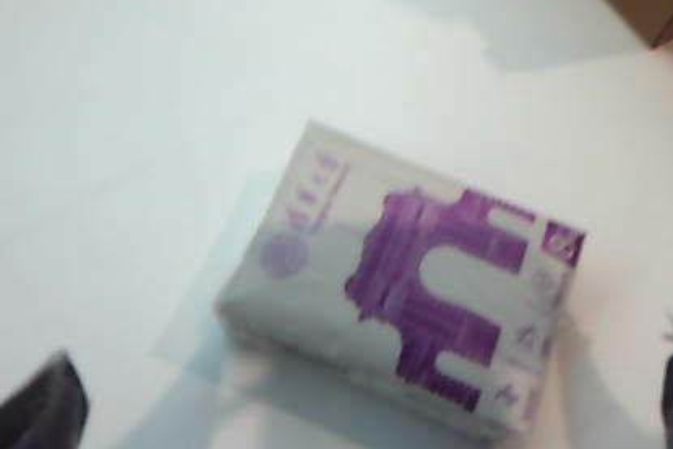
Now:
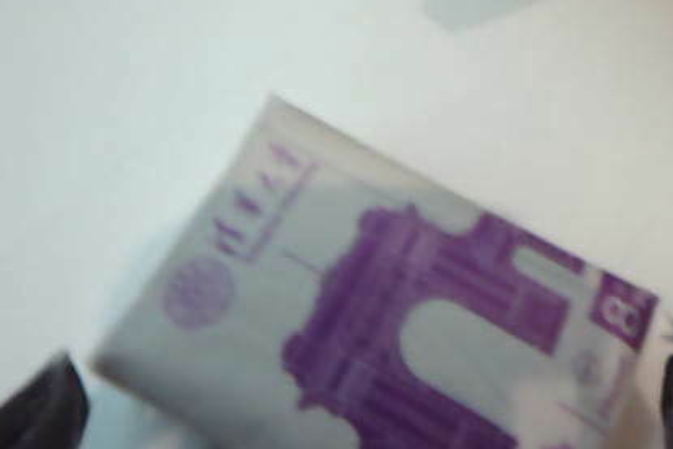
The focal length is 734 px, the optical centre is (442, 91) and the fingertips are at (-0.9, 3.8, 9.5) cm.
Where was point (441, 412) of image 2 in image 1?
[451, 314]
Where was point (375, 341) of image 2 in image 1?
[404, 275]
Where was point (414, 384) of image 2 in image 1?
[432, 299]
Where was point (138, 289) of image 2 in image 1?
[239, 256]
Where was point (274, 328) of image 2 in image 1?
[337, 273]
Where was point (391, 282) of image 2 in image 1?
[410, 238]
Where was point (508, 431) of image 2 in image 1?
[494, 323]
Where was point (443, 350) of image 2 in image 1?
[448, 277]
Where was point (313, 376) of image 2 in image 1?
[367, 300]
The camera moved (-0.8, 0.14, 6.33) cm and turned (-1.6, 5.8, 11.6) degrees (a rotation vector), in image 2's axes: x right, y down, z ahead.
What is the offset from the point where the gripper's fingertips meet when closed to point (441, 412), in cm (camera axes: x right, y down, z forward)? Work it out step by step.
In image 1: (451, 314)
Lens distortion: small
Corrected for the turn = (451, 314) rotated by (1.6, -5.8, -11.6) degrees = (420, 293)
Shift in y = 293 - 412 = -119 px
Pixels from centre = 293 - 91 = 202 px
Depth = (focal length · move down - pixels from centre · move ahead) / shift = (734 · 0.14 - 202 · 6.33) / (-119) = (102.76 - 1278.66) / (-119) = -1175.9 / (-119) = 9.9 cm
Right of the camera = (x - centre x) · depth / focal length = (441 - 442) · 9.9 / 734 = 0.0 cm
Down from the camera = (y - centre y) · depth / focal length = (412 - 91) · 9.9 / 734 = 4.3 cm
From the fingertips = (right, down, depth) - fingertips = (0.0, 4.3, 9.9) - (-0.9, 3.8, 9.5) = (0.9, 0.5, 0.4) cm
Between the fingers? yes
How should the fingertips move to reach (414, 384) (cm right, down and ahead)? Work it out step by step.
In image 1: (432, 299)
Lens distortion: small
Corrected for the turn = (432, 299) rotated by (1.6, -5.8, -11.6) degrees = (398, 283)
Shift in y = 283 - 384 = -101 px
Pixels from centre = 283 - 91 = 192 px
Depth = (focal length · move down - pixels from centre · move ahead) / shift = (734 · 0.14 - 192 · 6.33) / (-101) = (102.76 - 1215.36) / (-101) = -1112.6 / (-101) = 11.0 cm
Right of the camera = (x - centre x) · depth / focal length = (414 - 442) · 11.0 / 734 = -0.4 cm
Down from the camera = (y - centre y) · depth / focal length = (384 - 91) · 11.0 / 734 = 4.4 cm
From the fingertips = (right, down, depth) - fingertips = (-0.4, 4.4, 11.0) - (-0.9, 3.8, 9.5) = (0.5, 0.6, 1.5) cm
Between the fingers? maybe
